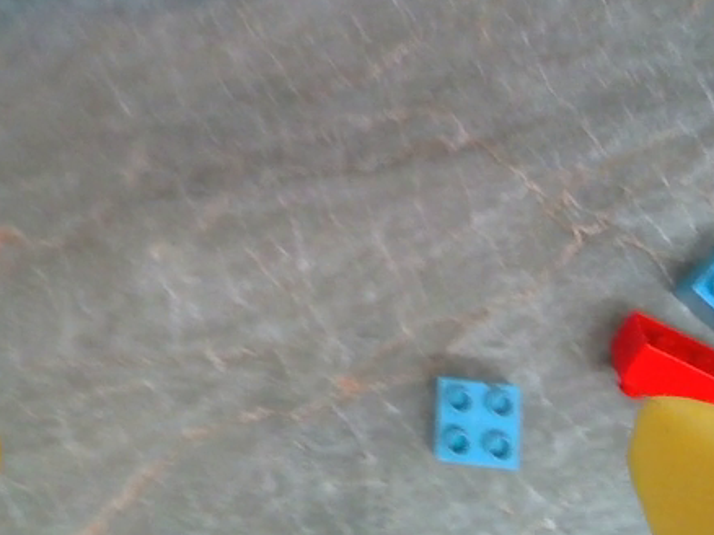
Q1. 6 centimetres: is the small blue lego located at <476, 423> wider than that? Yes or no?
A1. no

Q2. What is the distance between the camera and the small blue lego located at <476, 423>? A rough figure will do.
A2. 25 centimetres

